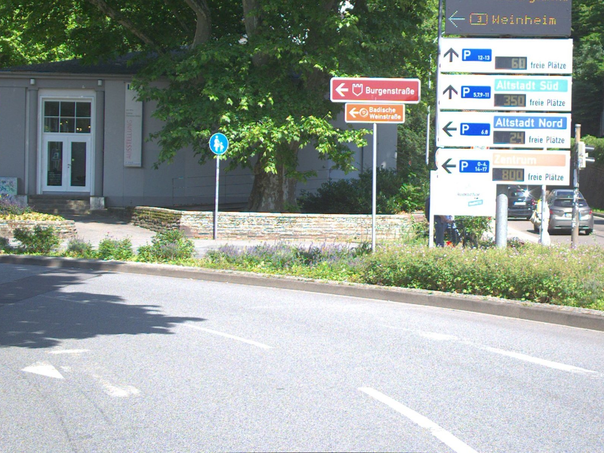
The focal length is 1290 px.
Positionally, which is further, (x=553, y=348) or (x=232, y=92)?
(x=232, y=92)

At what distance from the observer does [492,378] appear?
11156 mm

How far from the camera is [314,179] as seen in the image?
137ft

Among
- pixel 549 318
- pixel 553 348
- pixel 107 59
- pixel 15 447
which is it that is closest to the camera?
pixel 15 447

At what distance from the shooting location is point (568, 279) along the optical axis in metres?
17.0

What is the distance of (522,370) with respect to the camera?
38.0ft

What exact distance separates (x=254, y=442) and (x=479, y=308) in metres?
9.74

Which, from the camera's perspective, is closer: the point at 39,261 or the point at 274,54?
the point at 39,261

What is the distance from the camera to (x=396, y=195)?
43.0 meters

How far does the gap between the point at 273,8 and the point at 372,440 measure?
1291 inches

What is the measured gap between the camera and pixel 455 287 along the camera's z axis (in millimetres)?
18920

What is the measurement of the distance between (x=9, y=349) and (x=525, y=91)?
10.5 meters

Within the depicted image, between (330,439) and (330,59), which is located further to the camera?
(330,59)

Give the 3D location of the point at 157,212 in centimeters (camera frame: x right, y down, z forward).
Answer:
(-452, -43, 4063)

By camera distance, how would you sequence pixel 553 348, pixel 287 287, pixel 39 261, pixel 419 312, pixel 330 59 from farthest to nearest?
pixel 330 59
pixel 39 261
pixel 287 287
pixel 419 312
pixel 553 348

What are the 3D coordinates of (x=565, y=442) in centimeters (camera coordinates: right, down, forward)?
(168, 137, 826)

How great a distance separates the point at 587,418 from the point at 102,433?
11.0ft

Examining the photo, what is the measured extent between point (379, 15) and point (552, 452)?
115ft

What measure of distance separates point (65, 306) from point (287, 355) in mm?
6300

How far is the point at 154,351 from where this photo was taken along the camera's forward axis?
1303 cm

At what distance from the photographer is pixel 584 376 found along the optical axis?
11309 mm

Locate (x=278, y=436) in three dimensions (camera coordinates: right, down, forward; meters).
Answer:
(-0.15, 1.36, 8.48)

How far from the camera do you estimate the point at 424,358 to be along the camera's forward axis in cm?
1253
